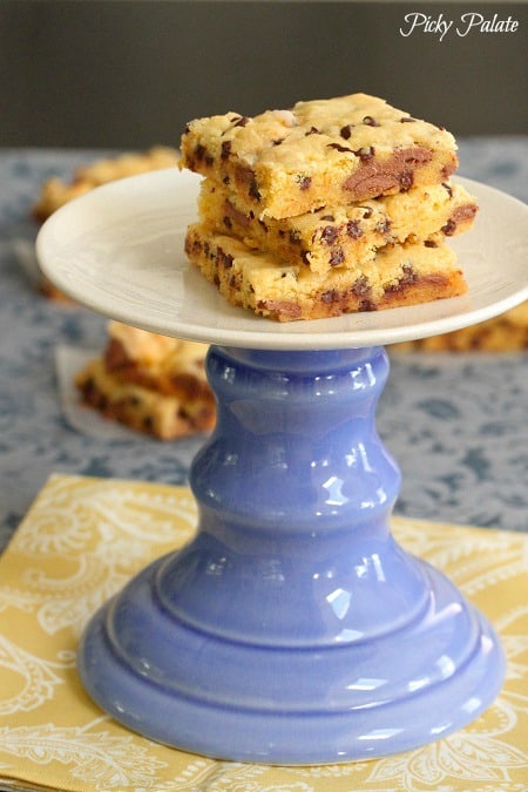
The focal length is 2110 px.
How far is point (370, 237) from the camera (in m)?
0.583
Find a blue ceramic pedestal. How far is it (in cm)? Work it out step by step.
Position in the image: (293, 589)
Edges: (286, 762), (300, 353)
Span in the image = √((300 − 286)² + (762 − 353)²) = 409 px
True span ≈ 12.3 cm
Depth = focal length × true span ÷ span in the image = 2110 × 12.3 ÷ 409 = 63.5 cm
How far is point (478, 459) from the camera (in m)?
0.834
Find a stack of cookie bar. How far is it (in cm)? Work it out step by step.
Position in the image: (325, 209)
Edges: (201, 200), (473, 218)
Span in the image = √((473 − 201)² + (218 − 200)²) = 273 px
True span ≈ 7.6 cm
Depth = focal length × true span ÷ span in the image = 2110 × 7.6 ÷ 273 = 58.7 cm
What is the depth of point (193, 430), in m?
0.873
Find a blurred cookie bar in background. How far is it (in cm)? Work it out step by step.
Position in the image: (150, 384)
Edges: (90, 361), (215, 408)
Span in the image = √((215 − 90)² + (408 − 361)²) = 134 px
True span ≈ 5.5 cm
Depth = focal length × true span ÷ span in the image = 2110 × 5.5 ÷ 134 = 86.6 cm
